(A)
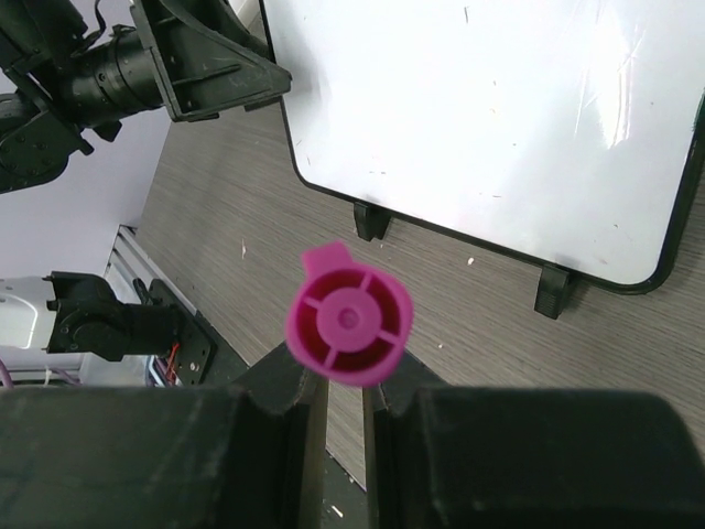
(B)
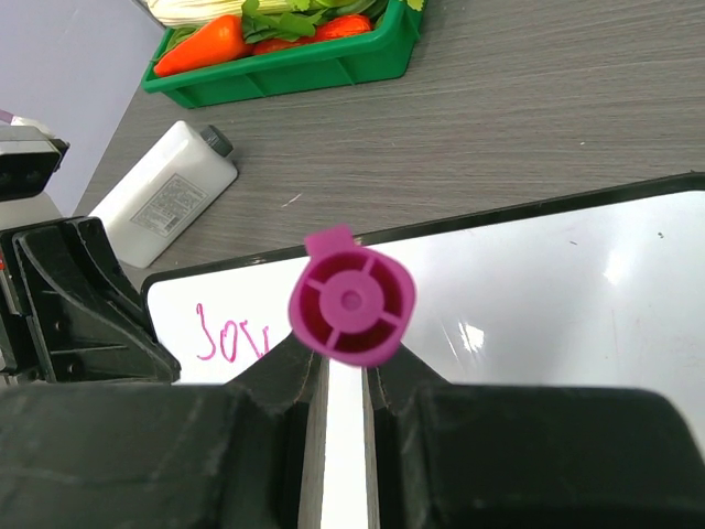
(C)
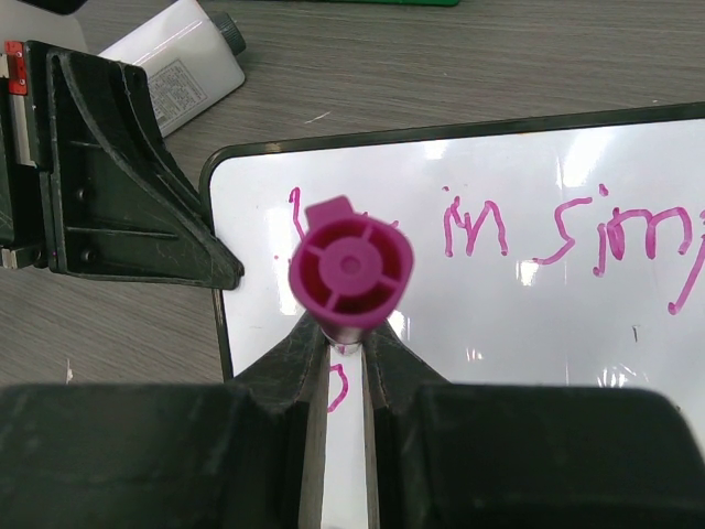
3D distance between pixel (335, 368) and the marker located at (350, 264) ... 15.4 centimeters
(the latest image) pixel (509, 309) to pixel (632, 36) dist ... 28.5 centimeters
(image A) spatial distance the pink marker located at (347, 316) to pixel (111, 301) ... 48.5 centimeters
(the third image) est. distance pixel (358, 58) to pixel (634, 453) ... 40.7 centimeters
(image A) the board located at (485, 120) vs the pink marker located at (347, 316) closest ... The pink marker
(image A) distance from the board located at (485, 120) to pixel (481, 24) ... 4.5 centimeters
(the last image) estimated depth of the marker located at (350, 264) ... 6.2 centimeters
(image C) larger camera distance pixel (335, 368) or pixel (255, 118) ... Pixel (255, 118)
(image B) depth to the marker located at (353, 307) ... 6.6 centimeters
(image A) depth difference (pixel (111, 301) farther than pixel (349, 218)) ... 9.4 centimeters
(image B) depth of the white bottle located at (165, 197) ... 44.9 centimeters
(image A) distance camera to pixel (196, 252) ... 55.5 centimeters
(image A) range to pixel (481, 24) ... 20.2 centimeters
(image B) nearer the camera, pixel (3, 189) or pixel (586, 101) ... Pixel (3, 189)
